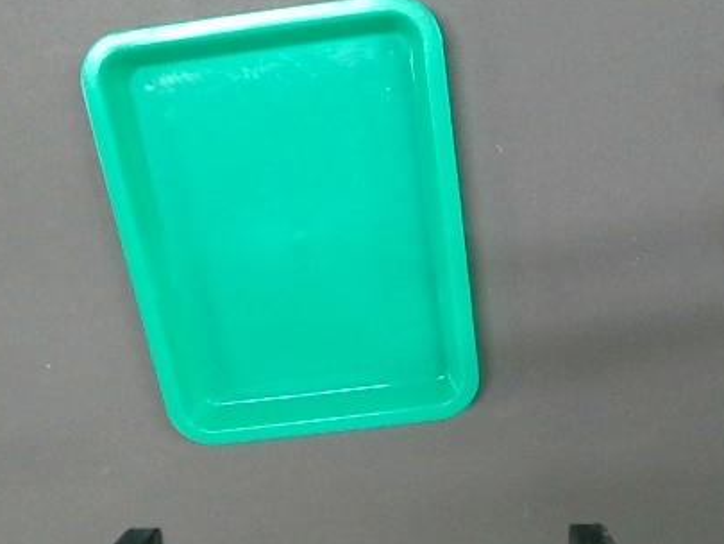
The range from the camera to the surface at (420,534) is 631 millimetres.
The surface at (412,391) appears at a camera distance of 587 millimetres.
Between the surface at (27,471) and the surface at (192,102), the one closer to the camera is the surface at (192,102).
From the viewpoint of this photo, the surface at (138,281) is 563 millimetres away.
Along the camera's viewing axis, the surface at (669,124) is 524 millimetres out.
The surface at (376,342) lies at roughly 586 millimetres from the camera.
